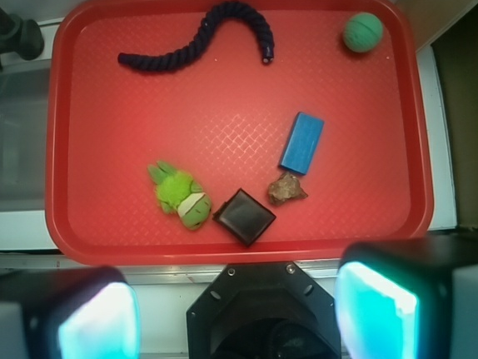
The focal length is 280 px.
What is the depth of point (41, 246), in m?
0.290
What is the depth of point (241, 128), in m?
0.294
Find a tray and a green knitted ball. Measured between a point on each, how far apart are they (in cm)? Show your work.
Tray: pixel (215, 118), depth ~ 29.5 cm
Green knitted ball: pixel (363, 32), depth ~ 28.1 cm
Offset in the image plane ~ 18.3 cm
Depth offset = 29.5 - 28.1 = 1.4 cm
Total distance = sqrt(offset in the image plane**2 + depth offset**2) = sqrt(18.3**2 + 1.4**2) = 18.4 cm
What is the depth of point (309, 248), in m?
0.274
